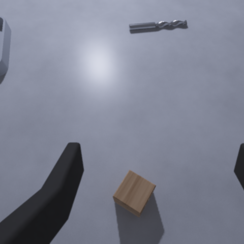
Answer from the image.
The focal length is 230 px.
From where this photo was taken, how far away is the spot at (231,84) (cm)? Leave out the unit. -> 27.0
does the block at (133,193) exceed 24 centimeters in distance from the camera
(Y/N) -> N
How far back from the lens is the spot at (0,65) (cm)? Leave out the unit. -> 27.4
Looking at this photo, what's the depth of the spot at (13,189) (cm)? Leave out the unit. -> 21.9
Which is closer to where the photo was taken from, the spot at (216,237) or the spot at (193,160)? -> spot at (216,237)
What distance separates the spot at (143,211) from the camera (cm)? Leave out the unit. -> 20.6
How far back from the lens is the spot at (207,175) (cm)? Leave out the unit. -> 21.9
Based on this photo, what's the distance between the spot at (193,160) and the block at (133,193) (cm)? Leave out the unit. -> 7.6
